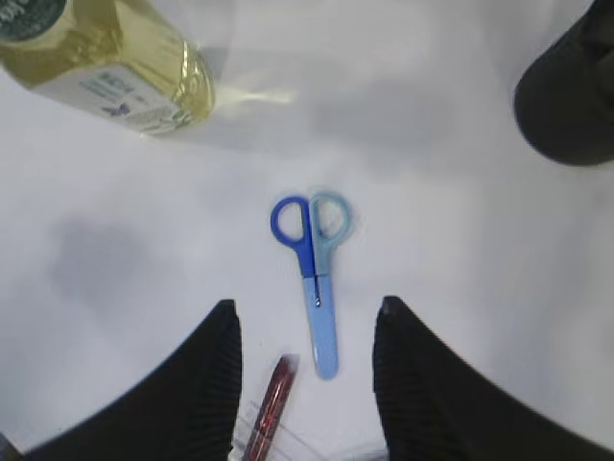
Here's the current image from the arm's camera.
The along-axis distance from the fingertips to the scissors near <316, 279> works out to 163 millimeters.
Laterally, the scissors near <316, 279> lies away from the gripper tips by 10 millimeters to the right.
